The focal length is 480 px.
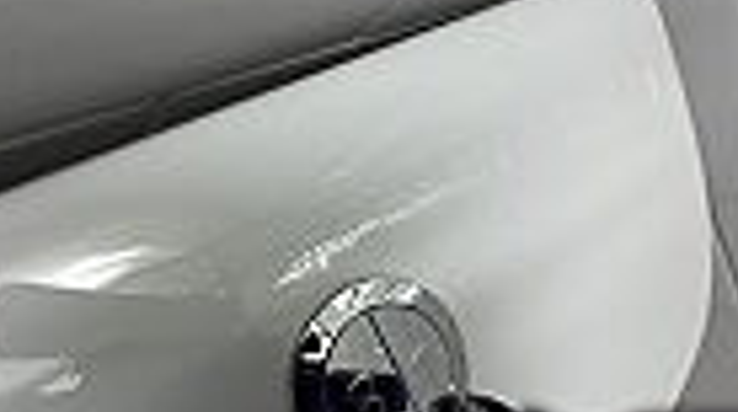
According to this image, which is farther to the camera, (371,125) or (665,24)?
(665,24)

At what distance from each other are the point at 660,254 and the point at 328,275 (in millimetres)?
168

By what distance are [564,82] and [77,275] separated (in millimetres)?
193

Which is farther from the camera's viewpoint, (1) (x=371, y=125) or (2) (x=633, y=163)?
(2) (x=633, y=163)

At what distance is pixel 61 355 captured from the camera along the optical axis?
103mm

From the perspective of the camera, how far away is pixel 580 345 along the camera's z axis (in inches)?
7.18

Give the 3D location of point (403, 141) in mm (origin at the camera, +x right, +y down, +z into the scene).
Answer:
(11, -21, 159)

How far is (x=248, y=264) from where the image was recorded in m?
0.126

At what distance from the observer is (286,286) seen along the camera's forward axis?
0.427ft

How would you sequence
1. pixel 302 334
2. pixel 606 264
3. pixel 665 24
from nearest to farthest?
pixel 302 334, pixel 606 264, pixel 665 24

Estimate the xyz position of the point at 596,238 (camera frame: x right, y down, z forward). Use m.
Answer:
(0.095, 0.014, 0.199)

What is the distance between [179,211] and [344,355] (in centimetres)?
5.9

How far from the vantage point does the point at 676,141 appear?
0.246 m

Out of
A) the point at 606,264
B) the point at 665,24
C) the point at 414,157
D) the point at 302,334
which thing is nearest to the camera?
the point at 302,334

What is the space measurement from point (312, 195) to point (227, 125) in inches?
1.19

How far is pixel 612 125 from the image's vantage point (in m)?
0.220

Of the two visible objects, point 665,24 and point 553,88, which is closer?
point 553,88

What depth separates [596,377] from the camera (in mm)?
184

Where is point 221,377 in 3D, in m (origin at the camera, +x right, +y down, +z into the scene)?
(-0.037, 0.043, 0.118)

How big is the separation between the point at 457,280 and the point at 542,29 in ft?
0.399

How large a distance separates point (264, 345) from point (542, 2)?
0.186m

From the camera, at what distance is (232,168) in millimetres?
131

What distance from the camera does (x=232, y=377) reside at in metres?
0.119
